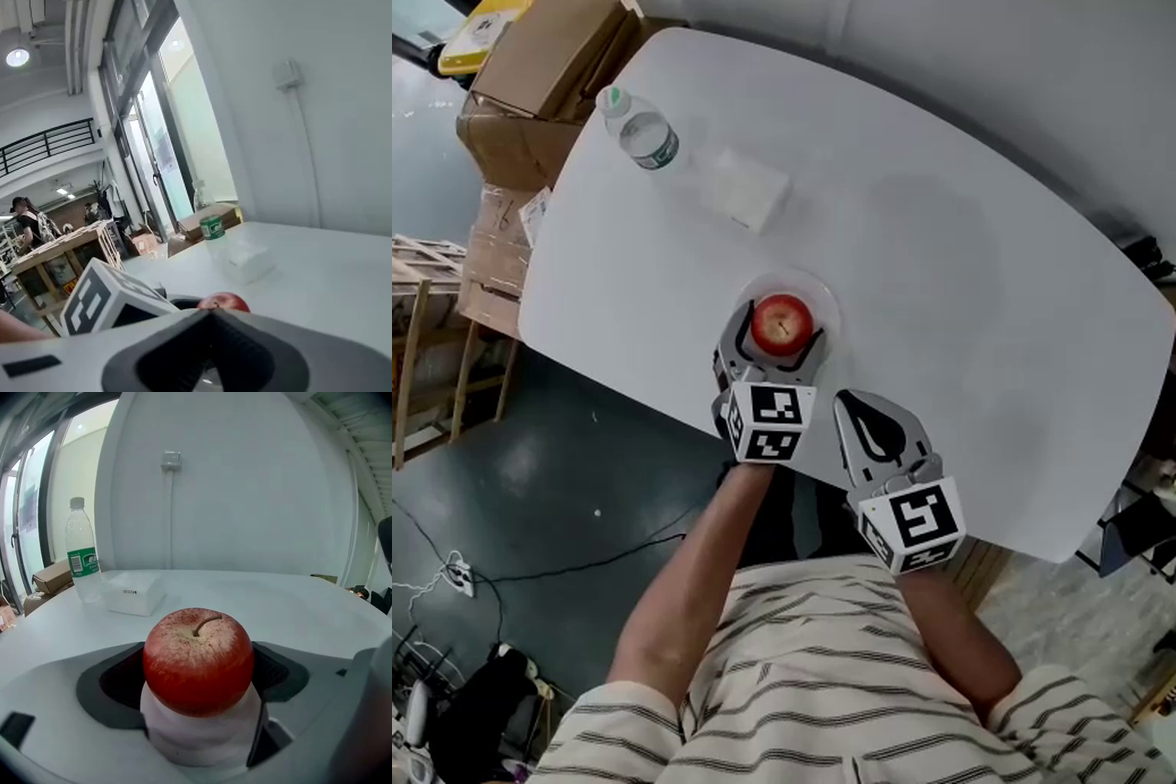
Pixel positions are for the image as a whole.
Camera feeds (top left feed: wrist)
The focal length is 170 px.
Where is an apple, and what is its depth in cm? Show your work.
Position in the image: (224, 303)
Edge pixels: (203, 299), (246, 303)
Apparent span = √((246 - 203)² + (303 - 299)²) = 43 px
Real span ≈ 5.7 cm
Depth = focal length · real span / apparent span = 170 · 5.7 / 43 = 22.5 cm
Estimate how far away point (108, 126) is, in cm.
318.1
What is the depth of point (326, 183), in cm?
48.4
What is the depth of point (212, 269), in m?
0.443
